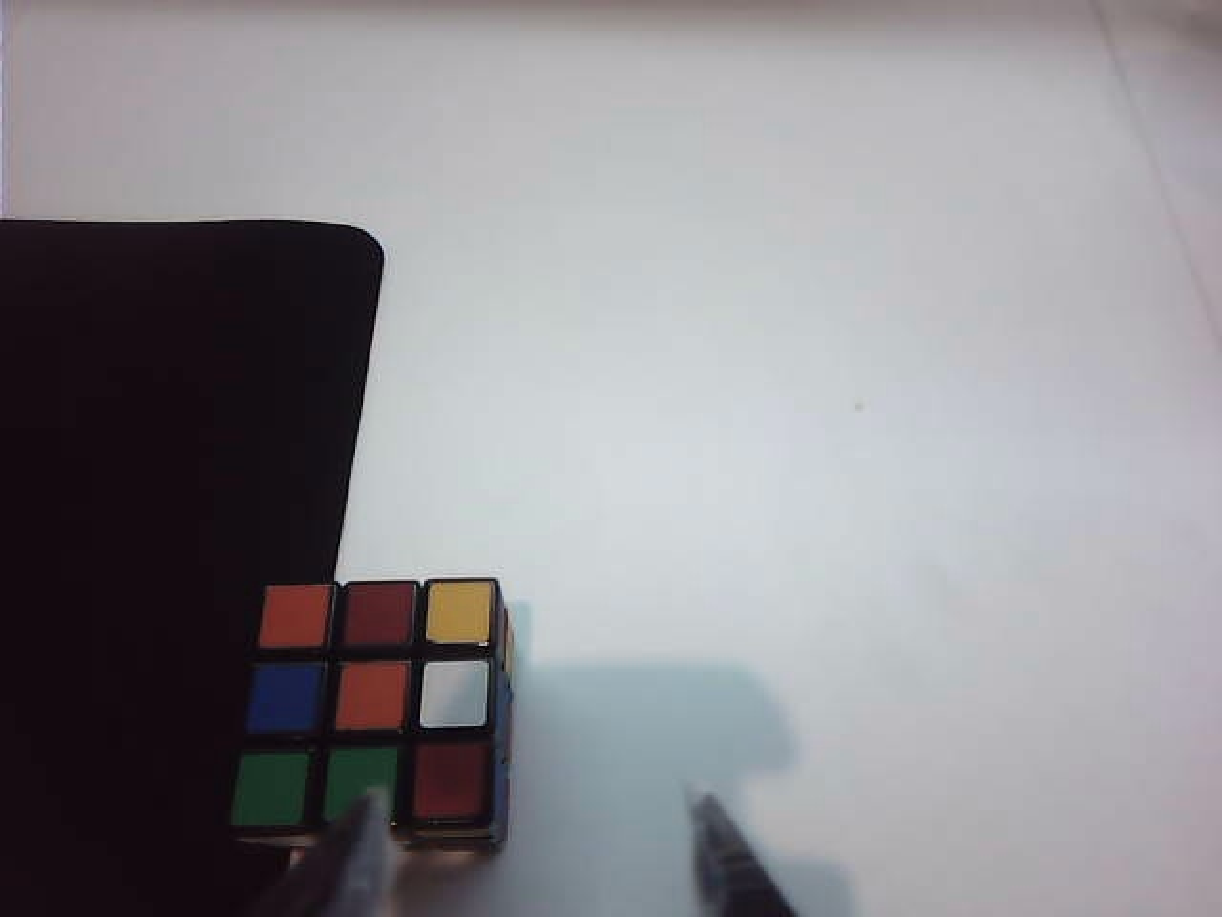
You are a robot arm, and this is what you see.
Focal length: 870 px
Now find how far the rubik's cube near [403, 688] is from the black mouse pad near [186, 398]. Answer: 15.8 centimetres
